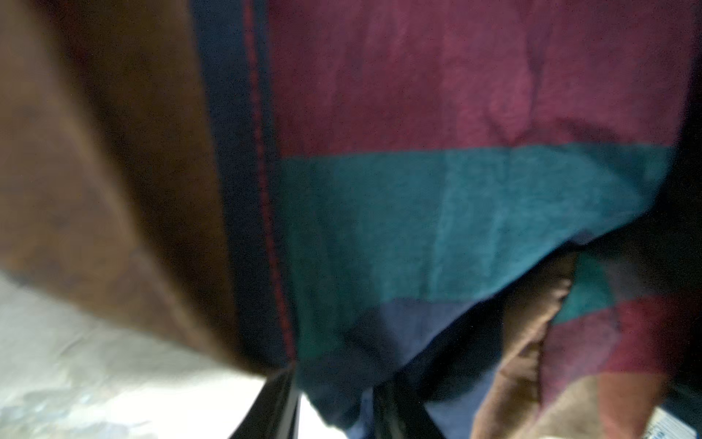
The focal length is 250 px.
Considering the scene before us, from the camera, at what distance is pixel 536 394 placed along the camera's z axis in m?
0.086

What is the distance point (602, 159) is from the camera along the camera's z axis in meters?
0.069

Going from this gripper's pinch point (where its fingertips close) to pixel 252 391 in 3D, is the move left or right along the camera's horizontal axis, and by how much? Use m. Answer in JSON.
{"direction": "left", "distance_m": 0.032}

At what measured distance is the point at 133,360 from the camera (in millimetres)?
75

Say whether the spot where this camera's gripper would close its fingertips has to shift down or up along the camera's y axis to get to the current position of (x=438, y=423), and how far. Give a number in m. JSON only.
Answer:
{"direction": "down", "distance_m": 0.021}

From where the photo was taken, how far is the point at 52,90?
4.9cm

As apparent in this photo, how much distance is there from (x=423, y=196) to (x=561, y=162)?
0.132ft

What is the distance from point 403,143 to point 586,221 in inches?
2.33

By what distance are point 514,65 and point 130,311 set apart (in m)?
0.119

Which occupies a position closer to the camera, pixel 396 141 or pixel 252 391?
pixel 396 141

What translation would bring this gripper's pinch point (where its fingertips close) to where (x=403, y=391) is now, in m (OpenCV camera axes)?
(0.019, -0.004, -0.025)

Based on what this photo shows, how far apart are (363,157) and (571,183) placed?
0.060m

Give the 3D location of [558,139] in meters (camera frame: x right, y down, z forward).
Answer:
(0.060, -0.019, 0.067)

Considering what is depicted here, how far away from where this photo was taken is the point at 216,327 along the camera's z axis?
80mm

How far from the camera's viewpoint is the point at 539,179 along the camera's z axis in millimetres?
67

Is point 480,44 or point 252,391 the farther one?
point 252,391

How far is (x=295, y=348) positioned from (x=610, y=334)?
0.332 feet

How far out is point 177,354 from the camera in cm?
7.9

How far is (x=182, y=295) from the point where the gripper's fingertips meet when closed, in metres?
0.057

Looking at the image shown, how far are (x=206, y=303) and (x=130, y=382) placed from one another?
0.034 metres

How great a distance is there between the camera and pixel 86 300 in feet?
0.211

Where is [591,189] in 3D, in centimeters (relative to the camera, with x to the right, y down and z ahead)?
(7.2, -0.6, 6.9)

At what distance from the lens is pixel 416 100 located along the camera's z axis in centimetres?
5.8

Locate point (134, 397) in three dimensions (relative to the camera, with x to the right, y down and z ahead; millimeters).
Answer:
(-66, 57, 80)

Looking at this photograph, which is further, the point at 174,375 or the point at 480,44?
the point at 174,375
